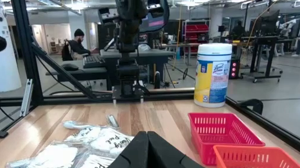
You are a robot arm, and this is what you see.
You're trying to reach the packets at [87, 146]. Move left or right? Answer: left
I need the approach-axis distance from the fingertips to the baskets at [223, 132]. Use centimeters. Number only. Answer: 33.0
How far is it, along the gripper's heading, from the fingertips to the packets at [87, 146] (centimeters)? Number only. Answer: 24.1
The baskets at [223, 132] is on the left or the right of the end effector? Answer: right
